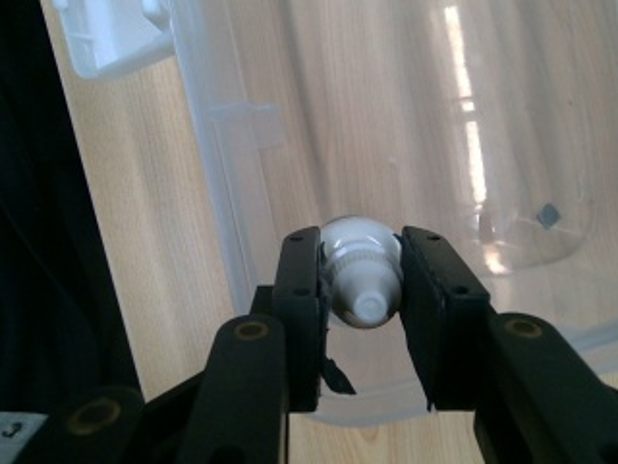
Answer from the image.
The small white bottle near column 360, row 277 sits 92 mm from the camera.
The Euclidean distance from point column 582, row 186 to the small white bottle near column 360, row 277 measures 193 mm.
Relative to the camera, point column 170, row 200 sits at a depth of 219 mm.
